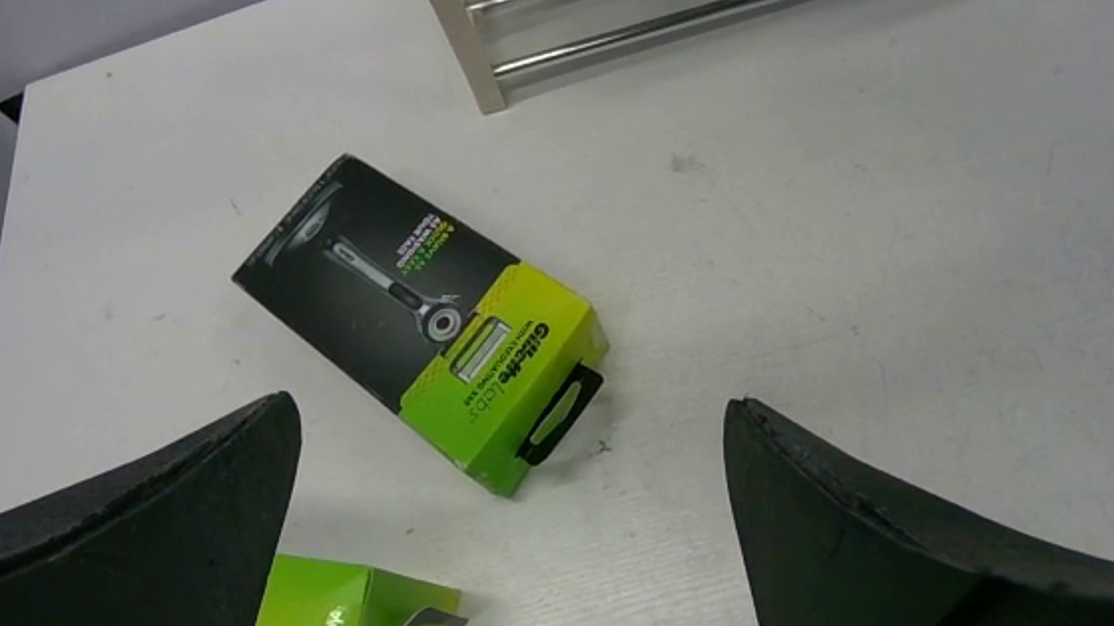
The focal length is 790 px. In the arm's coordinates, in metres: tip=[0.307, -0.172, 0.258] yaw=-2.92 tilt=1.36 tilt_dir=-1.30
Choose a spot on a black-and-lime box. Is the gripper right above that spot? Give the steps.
Black-and-lime box: at (479, 349)
Where the gripper would land: (653, 588)
Offset right in the image ≈ -0.071 m
Offset up in the image ≈ 0.102 m
Image right, in the arm's axes = (cos(yaw), sin(yaw)) = (cos(-2.92), sin(-2.92)) = (-0.976, -0.220)
Image up, in the arm's axes = (-sin(yaw), cos(yaw)) = (0.220, -0.976)
Move = offset right × image right + offset up × image up = -0.071 × (-0.976, -0.220) + 0.102 × (0.220, -0.976) = (0.092, -0.084) m
New position = tip + move = (0.307, -0.172) + (0.092, -0.084) = (0.399, -0.256) m
Distance to move = √(0.092² + (-0.084)²) = 0.125 m
Lined up (within 0.02 m)? 0.125 ≥ 0.02, so no
